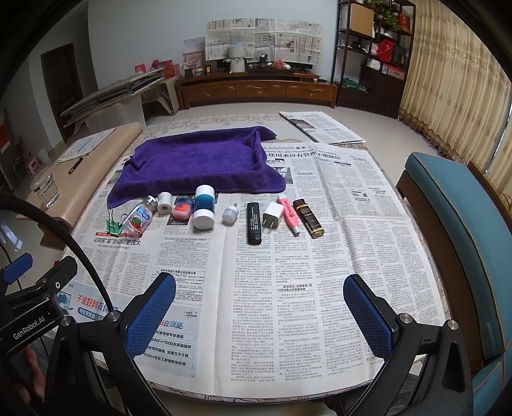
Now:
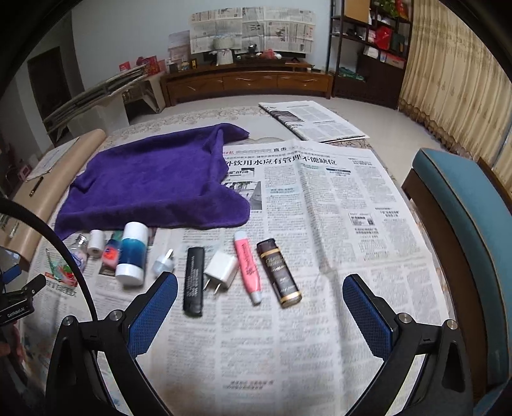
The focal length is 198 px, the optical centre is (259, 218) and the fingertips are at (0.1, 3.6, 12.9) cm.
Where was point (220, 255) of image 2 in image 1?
[274, 204]
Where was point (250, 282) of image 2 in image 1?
[292, 221]
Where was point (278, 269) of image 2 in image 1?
[308, 215]
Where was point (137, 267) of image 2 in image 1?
[212, 212]
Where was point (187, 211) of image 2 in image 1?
[246, 180]
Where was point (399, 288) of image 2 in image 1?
[387, 234]
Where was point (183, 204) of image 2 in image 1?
[243, 175]
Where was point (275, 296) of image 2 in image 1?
[307, 231]
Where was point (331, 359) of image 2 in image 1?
[346, 270]
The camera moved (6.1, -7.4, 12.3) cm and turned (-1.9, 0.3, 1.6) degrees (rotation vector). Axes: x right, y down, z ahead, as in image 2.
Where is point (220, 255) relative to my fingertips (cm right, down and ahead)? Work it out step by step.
Same point in image 1: (274, 204)
Lens distortion: small
With the camera's turn undone = (274, 204) rotated by (1.9, -0.3, -1.6) degrees = (273, 197)
Disparity in y = 197 - 255 = -58 px
Pixels from centre = 197 - 218 = -21 px
Depth = (focal length · move down - pixels from centre · move ahead) / disparity = (198 · (-7.4) - (-21) · 12.3) / (-58) = (-1465.2 - (-258.3)) / (-58) = -1206.9 / (-58) = 20.8 cm
Right of the camera = (x - centre x) · depth / focal length = (220 - 259) · 20.8 / 198 = -4.1 cm
Down from the camera = (y - centre y) · depth / focal length = (255 - 218) · 20.8 / 198 = 3.9 cm
Offset = (right, down, depth) - fingertips = (-4.1, 3.9, 20.8) - (0.1, 3.6, 12.9) = (-4.2, 0.3, 7.9) cm
If I closed now, would that point be between the fingertips? no
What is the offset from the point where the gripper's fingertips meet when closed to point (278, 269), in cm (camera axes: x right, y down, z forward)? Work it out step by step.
Same point in image 1: (308, 215)
Lens distortion: small
With the camera's turn undone = (308, 215) rotated by (1.9, -0.3, -1.6) degrees = (307, 207)
Disparity in y = 207 - 269 = -62 px
Pixels from centre = 207 - 218 = -11 px
Depth = (focal length · move down - pixels from centre · move ahead) / disparity = (198 · (-7.4) - (-11) · 12.3) / (-62) = (-1465.2 - (-135.3)) / (-62) = -1329.9 / (-62) = 21.5 cm
Right of the camera = (x - centre x) · depth / focal length = (278 - 259) · 21.5 / 198 = 2.1 cm
Down from the camera = (y - centre y) · depth / focal length = (269 - 218) · 21.5 / 198 = 5.5 cm
Offset = (right, down, depth) - fingertips = (2.1, 5.5, 21.5) - (0.1, 3.6, 12.9) = (2.0, 1.9, 8.6) cm
If I closed now, would that point be between the fingertips? no
